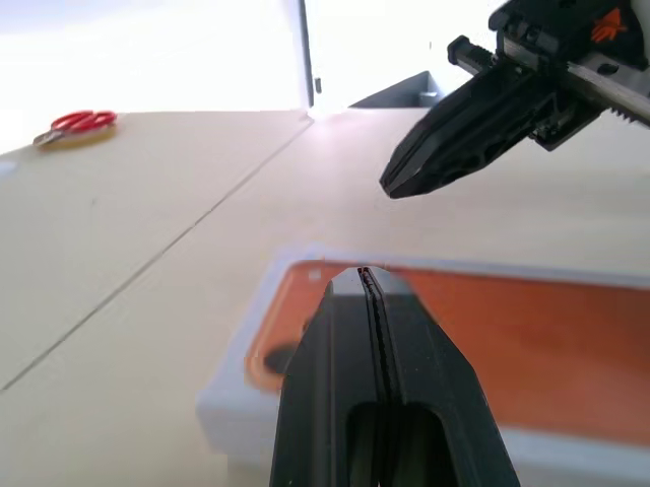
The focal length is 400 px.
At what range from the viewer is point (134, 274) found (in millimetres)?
276

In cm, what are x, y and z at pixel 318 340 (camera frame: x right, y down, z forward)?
(-0.1, 1.7, 7.0)

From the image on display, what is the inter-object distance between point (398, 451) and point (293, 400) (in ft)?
0.059

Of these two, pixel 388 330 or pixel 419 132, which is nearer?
pixel 388 330

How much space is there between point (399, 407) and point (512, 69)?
15.2cm

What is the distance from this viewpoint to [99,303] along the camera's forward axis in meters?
0.251

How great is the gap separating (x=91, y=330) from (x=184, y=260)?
7.7cm

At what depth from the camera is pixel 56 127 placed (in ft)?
1.930

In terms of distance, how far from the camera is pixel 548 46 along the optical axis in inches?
5.62

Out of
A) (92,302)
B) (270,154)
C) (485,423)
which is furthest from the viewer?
(270,154)

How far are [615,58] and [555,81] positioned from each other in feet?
0.067

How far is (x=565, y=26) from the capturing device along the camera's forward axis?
0.456 feet

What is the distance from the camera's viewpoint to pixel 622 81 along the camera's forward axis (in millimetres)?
131

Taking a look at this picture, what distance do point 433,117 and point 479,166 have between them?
0.028 meters

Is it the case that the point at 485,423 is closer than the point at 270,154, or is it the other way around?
the point at 485,423

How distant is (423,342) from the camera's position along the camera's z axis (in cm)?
6.7

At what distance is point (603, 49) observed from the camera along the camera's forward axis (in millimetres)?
138

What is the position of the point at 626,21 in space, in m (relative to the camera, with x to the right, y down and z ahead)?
(0.102, -0.076, 0.134)

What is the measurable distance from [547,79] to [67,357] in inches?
10.36

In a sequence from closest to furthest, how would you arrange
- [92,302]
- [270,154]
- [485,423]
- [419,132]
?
1. [485,423]
2. [419,132]
3. [92,302]
4. [270,154]

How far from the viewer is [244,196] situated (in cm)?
37.6

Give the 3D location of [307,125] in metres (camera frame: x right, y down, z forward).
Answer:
(-0.026, -0.171, 0.567)
